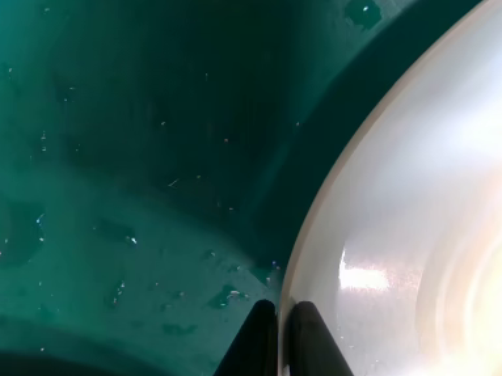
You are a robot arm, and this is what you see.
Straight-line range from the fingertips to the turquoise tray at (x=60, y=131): 65 millimeters.
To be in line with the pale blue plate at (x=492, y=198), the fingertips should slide 48 millimeters to the right.
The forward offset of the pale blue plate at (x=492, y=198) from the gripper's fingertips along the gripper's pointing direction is 13 millimeters.
